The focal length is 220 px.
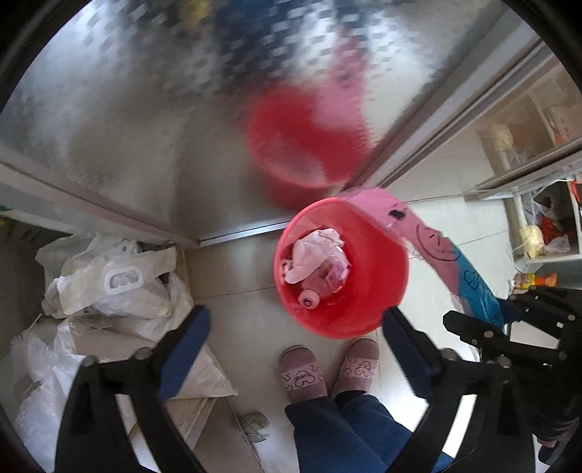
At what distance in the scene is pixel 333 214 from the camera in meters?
0.376

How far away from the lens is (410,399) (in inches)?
19.26

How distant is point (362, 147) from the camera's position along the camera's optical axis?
202 mm

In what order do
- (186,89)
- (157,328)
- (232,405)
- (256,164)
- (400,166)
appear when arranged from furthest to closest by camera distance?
(232,405)
(157,328)
(400,166)
(256,164)
(186,89)

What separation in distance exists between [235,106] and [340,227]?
1.110ft

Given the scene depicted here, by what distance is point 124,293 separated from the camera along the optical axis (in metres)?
0.278

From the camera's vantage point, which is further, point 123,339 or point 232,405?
point 232,405

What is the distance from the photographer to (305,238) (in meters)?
0.442

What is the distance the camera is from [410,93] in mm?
114

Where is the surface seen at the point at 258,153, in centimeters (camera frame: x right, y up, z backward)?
(-3.2, 7.9, -18.0)

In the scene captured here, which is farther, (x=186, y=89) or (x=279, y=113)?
(x=279, y=113)

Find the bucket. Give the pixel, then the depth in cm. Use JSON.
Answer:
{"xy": [378, 291], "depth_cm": 35.5}

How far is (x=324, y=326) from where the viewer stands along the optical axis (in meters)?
0.336

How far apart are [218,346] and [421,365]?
21.31 inches

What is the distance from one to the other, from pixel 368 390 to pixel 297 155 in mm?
565

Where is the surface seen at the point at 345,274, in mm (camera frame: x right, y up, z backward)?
(107, -64, -450)

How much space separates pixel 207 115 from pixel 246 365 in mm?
551

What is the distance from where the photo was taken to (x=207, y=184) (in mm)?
216
